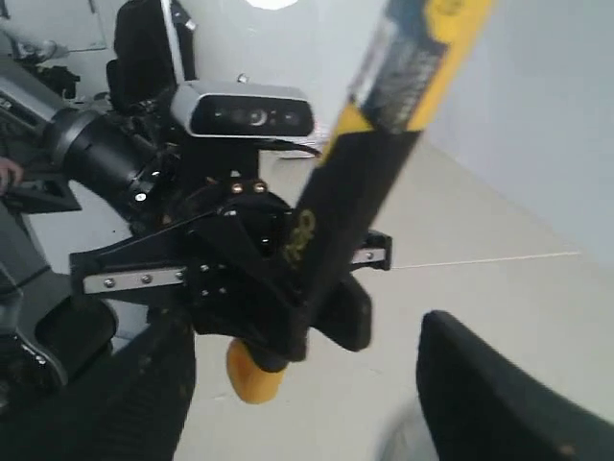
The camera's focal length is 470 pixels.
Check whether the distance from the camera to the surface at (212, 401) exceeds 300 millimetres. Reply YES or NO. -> YES
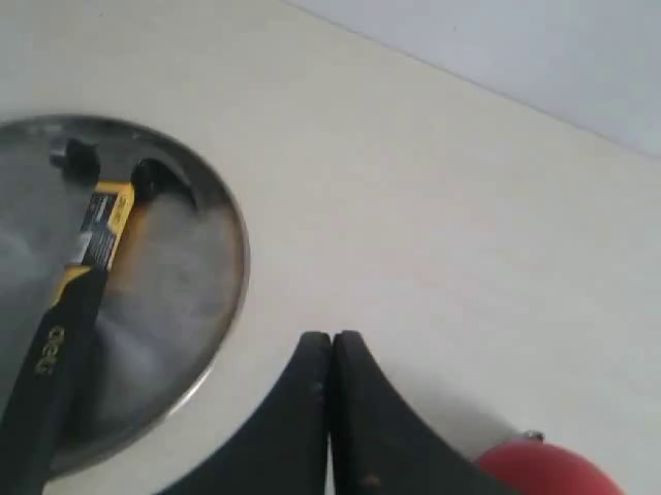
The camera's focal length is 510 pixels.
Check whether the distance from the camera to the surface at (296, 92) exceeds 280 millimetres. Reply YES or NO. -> YES
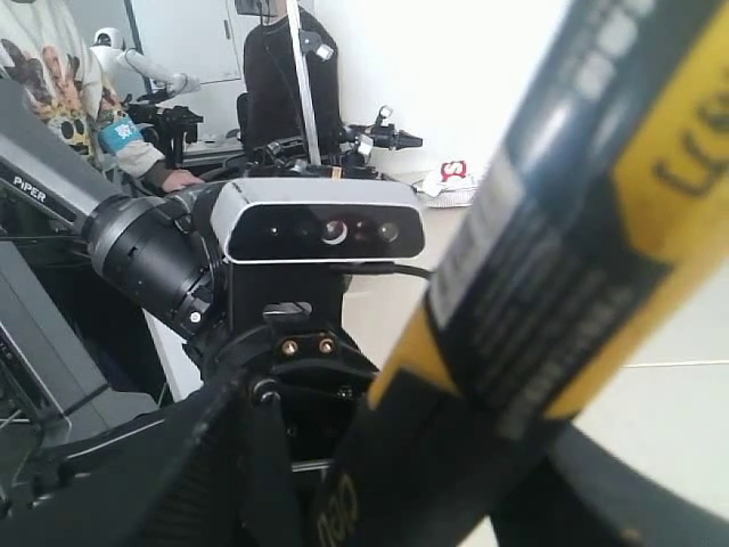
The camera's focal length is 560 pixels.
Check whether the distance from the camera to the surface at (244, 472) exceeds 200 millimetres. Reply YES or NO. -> NO
